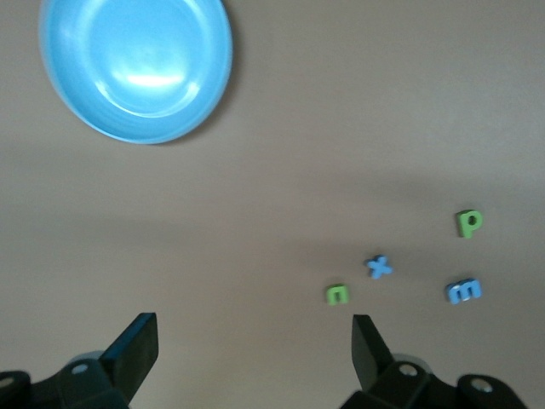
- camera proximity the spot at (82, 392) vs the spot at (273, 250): The spot at (82, 392)
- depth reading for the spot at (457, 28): 35.1 cm
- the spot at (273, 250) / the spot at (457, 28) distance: 32.0 cm
